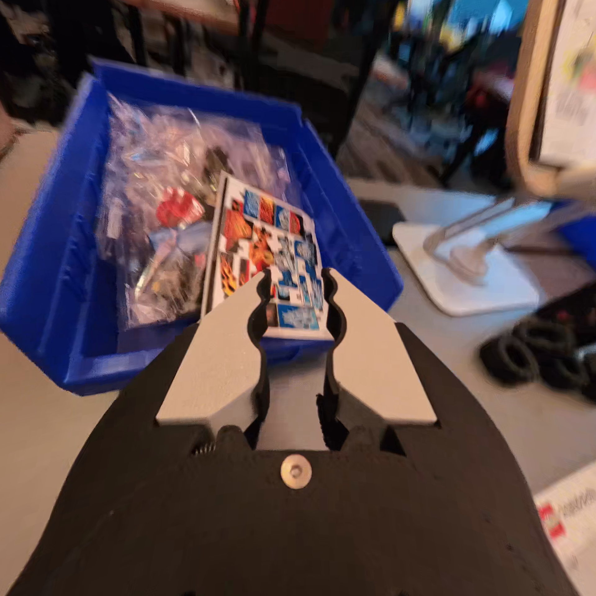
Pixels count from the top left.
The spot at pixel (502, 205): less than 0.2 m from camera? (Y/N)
N.
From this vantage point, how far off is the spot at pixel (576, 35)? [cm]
18.4 cm.
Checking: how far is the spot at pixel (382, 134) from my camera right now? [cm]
273.3 cm.
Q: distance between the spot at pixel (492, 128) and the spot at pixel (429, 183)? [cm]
63.6 cm.
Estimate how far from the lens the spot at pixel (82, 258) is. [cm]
16.1 cm.
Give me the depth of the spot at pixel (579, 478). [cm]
24.2 cm.
